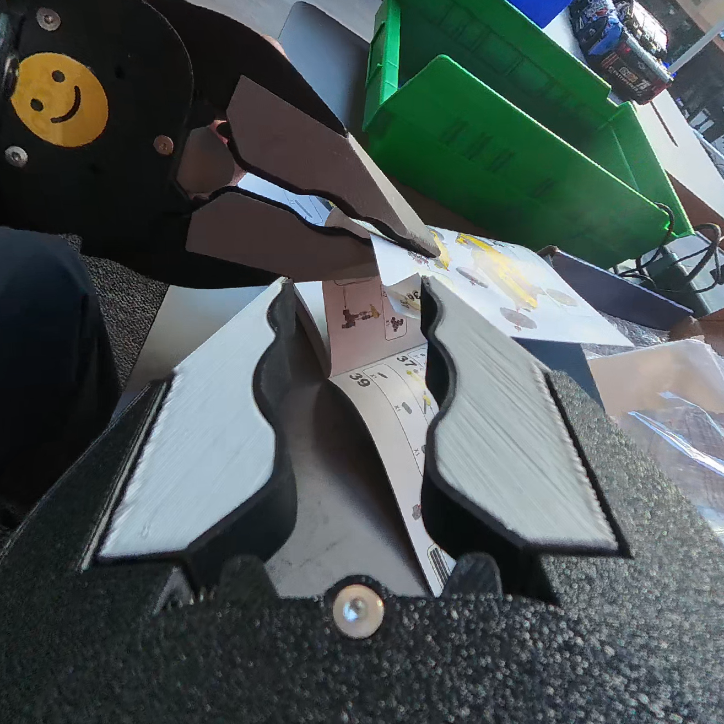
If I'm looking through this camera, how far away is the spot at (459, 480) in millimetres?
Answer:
74
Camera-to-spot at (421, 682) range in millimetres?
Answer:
49
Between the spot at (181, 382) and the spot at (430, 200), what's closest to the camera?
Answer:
spot at (181, 382)
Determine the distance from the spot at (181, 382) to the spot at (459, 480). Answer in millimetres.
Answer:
58
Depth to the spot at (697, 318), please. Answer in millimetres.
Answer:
429
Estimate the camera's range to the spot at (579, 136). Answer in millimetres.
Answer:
508
